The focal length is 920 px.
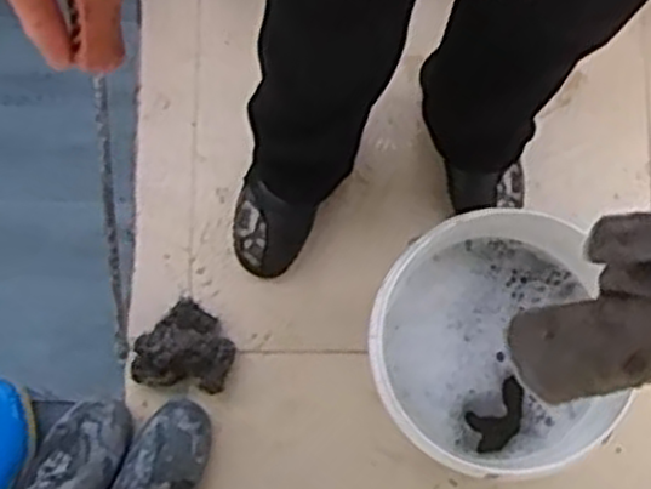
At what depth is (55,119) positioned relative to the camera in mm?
1248

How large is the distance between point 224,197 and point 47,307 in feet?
0.895

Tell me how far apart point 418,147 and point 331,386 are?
330 millimetres

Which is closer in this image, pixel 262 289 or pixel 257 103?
pixel 257 103

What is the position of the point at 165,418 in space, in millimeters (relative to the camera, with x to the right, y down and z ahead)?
(-190, 206, 1095)

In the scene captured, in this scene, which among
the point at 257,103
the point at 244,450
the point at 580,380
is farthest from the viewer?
the point at 244,450

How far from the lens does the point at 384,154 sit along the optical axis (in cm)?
119.4

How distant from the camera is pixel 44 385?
1.180 m

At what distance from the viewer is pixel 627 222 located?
0.558m

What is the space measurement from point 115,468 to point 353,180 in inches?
18.10

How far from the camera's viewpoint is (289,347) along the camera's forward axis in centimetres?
117.4

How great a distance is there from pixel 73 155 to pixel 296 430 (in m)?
0.475

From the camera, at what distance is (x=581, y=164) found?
1.225 metres

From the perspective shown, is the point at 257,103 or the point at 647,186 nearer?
the point at 257,103

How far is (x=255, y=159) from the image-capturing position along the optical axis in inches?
45.91

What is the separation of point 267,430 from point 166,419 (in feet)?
0.469

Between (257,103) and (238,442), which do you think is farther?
(238,442)

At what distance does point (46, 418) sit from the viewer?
3.705 ft

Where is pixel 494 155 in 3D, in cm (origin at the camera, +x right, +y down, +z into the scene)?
(20.5, -10.8, 111.8)

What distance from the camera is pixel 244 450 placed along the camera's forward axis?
1.165 meters

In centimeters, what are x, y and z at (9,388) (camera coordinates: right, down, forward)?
(-38.4, 17.5, 112.4)

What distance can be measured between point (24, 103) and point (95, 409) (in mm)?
431

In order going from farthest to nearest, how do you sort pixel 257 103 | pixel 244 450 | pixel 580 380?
pixel 244 450, pixel 257 103, pixel 580 380
